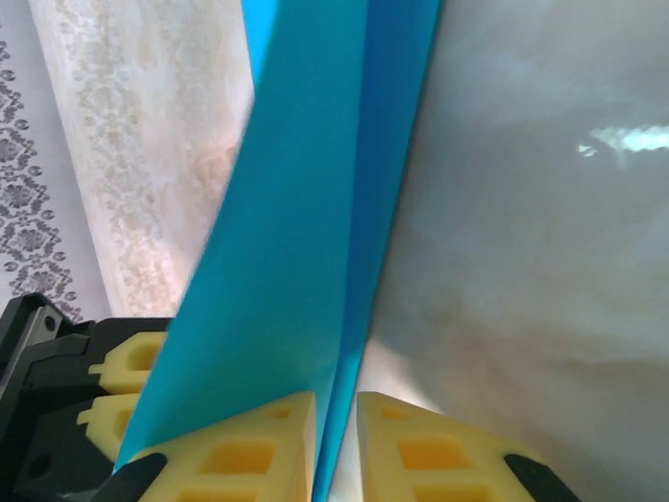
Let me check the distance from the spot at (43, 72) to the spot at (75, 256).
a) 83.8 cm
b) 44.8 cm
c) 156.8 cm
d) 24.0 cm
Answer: d
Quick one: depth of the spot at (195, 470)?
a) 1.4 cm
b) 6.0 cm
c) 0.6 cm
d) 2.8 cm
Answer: b
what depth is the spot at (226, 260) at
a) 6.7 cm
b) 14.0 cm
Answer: a
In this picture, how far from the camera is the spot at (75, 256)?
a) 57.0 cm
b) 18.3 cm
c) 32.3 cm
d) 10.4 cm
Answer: a
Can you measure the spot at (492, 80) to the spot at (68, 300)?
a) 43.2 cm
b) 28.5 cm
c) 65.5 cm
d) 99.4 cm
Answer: c
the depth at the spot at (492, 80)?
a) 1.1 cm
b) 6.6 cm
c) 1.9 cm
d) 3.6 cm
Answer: b
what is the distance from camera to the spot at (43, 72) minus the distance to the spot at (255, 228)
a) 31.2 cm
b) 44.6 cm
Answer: b
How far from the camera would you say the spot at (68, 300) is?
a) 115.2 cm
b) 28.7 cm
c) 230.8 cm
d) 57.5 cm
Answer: d
